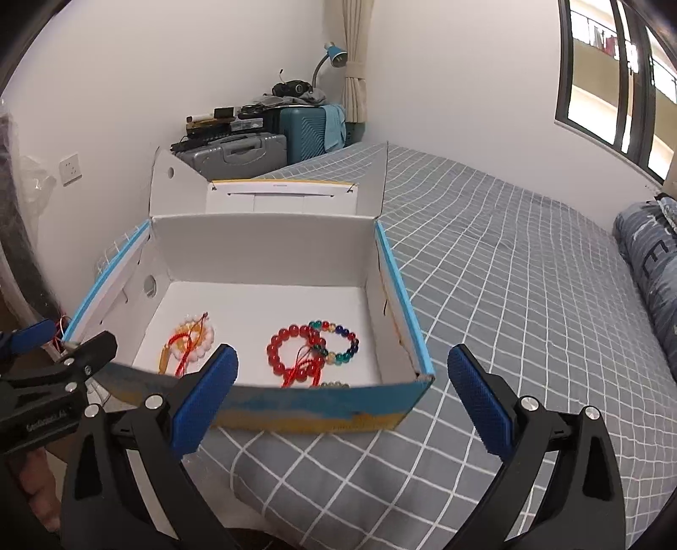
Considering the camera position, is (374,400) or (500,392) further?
(374,400)

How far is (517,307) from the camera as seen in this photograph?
409 millimetres

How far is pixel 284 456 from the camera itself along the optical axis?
201 millimetres

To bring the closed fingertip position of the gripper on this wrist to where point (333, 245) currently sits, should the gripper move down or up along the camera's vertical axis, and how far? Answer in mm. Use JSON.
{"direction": "up", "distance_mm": 78}

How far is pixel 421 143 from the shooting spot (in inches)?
45.82

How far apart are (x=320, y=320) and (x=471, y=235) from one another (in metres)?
0.511

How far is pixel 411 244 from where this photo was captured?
55.5 centimetres

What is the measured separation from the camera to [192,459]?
0.185 meters

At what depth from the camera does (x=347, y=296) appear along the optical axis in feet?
1.284

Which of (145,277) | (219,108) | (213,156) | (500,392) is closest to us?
(500,392)

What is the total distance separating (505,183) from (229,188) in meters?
1.124

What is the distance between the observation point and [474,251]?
571mm

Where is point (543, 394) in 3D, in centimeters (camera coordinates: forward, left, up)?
(25.5, -27.2, -16.3)

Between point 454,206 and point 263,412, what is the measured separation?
0.828 m

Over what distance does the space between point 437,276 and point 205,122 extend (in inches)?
39.20

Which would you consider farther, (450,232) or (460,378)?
(450,232)

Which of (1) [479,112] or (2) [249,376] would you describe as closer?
(2) [249,376]

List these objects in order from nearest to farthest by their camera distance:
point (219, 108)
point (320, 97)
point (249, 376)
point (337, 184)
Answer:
1. point (249, 376)
2. point (337, 184)
3. point (219, 108)
4. point (320, 97)

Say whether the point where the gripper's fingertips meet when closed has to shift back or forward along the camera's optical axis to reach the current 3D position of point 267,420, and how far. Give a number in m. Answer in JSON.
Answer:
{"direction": "forward", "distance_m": 0.069}

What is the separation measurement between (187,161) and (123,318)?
69.5 centimetres

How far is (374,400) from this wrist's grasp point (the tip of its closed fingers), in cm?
7.8

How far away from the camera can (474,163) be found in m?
1.057

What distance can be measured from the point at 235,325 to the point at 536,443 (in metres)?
0.344

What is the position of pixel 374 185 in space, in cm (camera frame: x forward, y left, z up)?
(38.9, -4.5, 14.1)

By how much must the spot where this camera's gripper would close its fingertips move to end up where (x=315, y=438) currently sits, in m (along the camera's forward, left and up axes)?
(0.092, 0.031, -0.125)

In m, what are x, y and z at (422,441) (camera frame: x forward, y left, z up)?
(0.222, -0.079, -0.171)

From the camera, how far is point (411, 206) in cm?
75.7
